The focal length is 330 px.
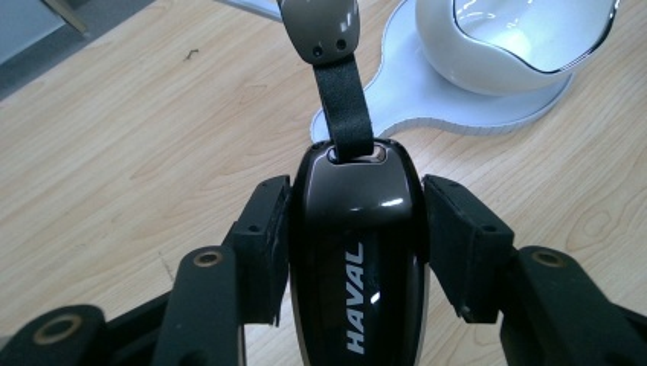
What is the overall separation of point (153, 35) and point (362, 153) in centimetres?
36.6

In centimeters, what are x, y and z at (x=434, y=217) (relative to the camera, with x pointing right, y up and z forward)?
(3.1, -0.9, 9.2)

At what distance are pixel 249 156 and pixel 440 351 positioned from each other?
221 millimetres

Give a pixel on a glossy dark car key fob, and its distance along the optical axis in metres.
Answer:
[359,252], 0.091 metres

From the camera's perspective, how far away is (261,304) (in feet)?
0.250

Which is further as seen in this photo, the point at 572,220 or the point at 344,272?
the point at 572,220

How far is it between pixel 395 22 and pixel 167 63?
240 millimetres

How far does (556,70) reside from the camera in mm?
220

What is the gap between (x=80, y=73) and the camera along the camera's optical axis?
0.359m

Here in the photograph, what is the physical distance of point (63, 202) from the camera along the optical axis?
0.312 m

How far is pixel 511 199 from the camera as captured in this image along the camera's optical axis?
0.264 meters

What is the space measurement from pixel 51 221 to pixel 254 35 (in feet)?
0.876

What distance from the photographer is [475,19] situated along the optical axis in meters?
0.294

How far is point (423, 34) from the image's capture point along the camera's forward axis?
0.248 metres

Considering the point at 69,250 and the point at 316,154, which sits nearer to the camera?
the point at 316,154

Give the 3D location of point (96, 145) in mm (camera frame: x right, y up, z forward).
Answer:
(-226, 38, 327)

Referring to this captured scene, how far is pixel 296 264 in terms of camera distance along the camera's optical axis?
0.095m

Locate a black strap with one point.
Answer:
(347, 107)

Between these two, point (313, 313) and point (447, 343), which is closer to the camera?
point (313, 313)
